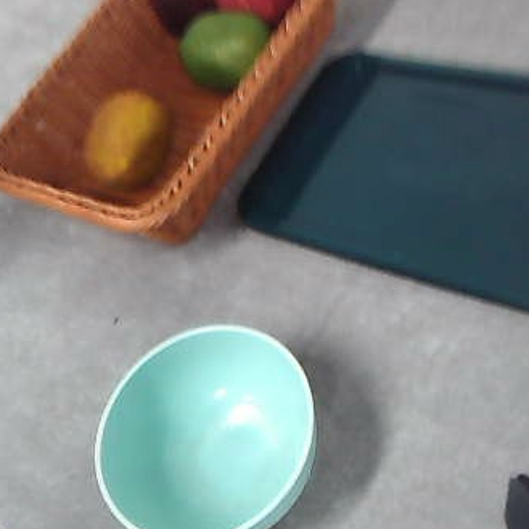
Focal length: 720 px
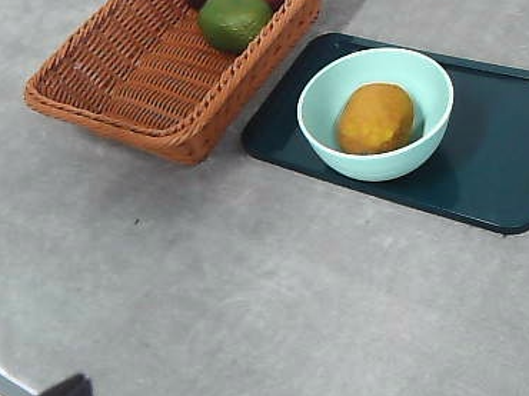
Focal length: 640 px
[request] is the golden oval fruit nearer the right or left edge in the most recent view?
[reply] right
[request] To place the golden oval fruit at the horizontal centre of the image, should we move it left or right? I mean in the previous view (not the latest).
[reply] right
